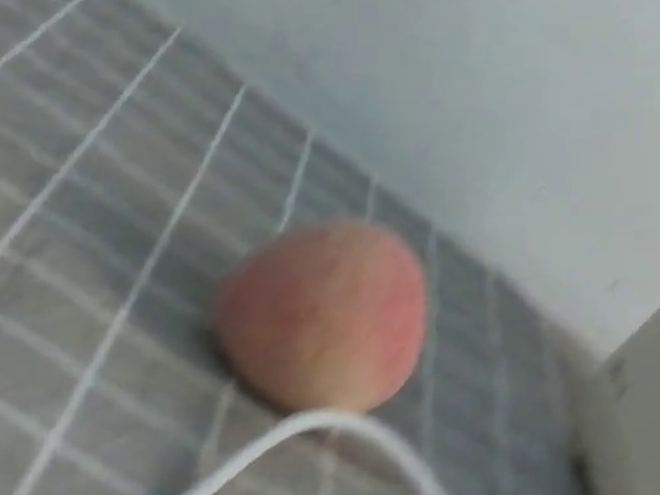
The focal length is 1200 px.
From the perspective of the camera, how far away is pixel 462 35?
72.3 cm

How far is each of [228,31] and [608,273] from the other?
0.288 metres

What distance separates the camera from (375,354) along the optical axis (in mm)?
456

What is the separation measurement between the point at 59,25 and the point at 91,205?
0.148 metres

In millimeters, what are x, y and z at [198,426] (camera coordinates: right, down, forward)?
(-47, 65, 450)

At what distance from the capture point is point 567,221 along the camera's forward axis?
77.1cm

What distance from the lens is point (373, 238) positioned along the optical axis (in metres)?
0.462

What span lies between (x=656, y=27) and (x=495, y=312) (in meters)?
0.203

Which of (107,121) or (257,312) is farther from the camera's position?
(107,121)

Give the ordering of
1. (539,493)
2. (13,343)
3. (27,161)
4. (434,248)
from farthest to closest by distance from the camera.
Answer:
(434,248) > (539,493) > (27,161) > (13,343)

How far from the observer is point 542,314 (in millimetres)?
807

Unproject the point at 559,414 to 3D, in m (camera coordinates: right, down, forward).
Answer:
(0.136, 0.100, 0.705)

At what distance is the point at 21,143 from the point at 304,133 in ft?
0.855

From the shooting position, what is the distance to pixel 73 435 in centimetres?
39.8

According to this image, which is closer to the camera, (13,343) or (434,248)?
(13,343)

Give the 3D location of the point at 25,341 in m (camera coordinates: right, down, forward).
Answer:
(-0.098, 0.031, 0.418)

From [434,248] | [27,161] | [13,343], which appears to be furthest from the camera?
[434,248]

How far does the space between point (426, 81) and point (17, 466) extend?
42.8 cm

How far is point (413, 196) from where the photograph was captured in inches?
30.15

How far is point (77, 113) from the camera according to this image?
56.8 centimetres

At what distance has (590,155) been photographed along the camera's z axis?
0.751 metres

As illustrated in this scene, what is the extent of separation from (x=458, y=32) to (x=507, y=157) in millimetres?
87
